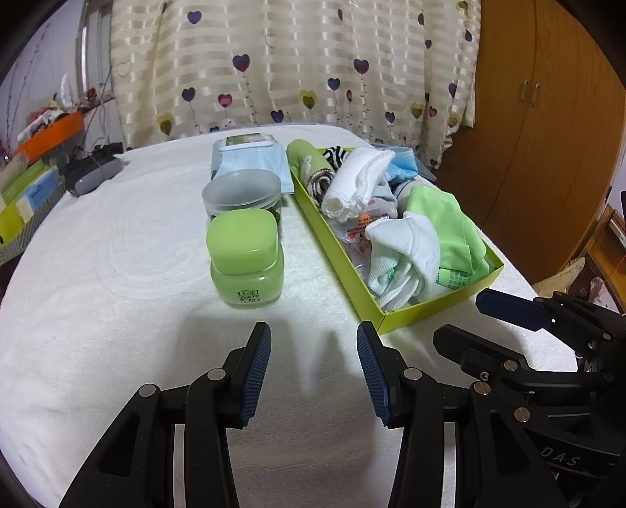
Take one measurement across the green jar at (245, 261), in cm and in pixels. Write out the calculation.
Real size ~ 7.1 cm
Edge pixels: (239, 209), (252, 307)
Size in pixels = sqrt((252 - 239)**2 + (307 - 209)**2) = 99 px
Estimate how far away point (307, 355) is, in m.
0.15
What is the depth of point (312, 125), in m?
0.56
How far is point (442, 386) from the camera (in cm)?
7.1
